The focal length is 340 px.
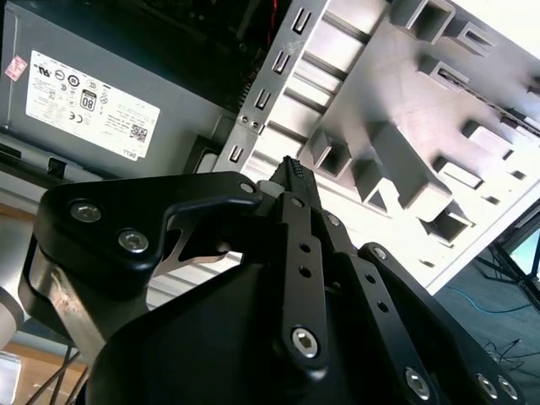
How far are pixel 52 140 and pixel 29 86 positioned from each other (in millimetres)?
35

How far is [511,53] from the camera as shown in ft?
1.039

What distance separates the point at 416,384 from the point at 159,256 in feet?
0.197

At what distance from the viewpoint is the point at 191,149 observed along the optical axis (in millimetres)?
208

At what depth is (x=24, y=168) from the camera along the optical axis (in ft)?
0.722

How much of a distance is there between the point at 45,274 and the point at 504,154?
16.69 inches

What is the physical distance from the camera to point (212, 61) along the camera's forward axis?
0.946ft

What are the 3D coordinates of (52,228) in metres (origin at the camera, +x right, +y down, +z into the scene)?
(-0.046, 0.006, 0.071)

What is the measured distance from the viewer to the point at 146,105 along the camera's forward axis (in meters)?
0.205

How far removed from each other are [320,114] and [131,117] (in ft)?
0.696

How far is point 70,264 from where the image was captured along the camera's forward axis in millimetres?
73

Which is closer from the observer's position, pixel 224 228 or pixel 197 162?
pixel 224 228

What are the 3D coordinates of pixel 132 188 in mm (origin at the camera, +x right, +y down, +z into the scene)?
(-37, -3, 91)

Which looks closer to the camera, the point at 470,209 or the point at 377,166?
the point at 377,166

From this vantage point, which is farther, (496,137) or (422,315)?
(496,137)

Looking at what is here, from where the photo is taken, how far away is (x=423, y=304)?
0.100m

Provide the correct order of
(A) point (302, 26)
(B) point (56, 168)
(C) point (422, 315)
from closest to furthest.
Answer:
(C) point (422, 315) → (A) point (302, 26) → (B) point (56, 168)

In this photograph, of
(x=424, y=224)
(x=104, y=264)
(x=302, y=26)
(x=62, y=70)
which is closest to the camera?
(x=104, y=264)

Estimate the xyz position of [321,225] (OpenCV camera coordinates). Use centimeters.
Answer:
(1.9, 0.9, 12.3)

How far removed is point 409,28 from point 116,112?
0.240m

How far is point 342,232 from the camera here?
12.3cm

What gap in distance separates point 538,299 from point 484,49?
1.159m

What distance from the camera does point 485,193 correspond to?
40.4 cm
